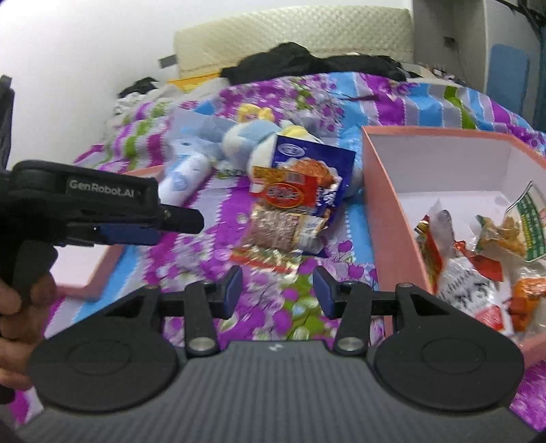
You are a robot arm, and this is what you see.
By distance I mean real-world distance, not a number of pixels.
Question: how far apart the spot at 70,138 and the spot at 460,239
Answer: 181.0 centimeters.

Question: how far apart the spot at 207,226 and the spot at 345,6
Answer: 185.4 centimeters.

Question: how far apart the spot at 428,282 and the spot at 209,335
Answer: 12.3 centimeters.

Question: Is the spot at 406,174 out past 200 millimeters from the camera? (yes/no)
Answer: Yes.

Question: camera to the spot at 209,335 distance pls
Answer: 6.1 centimeters.

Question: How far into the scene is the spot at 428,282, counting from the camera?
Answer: 12.4 centimeters.

